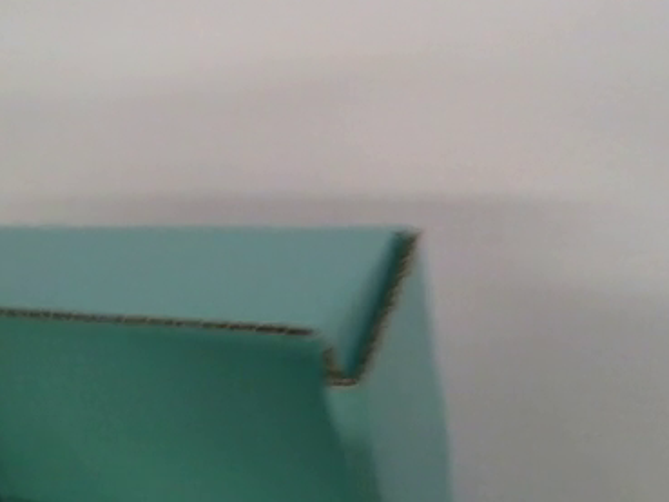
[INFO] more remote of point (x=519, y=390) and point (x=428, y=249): point (x=428, y=249)
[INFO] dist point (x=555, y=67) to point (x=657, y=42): 1.6 in
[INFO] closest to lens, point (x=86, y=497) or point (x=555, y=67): point (x=86, y=497)
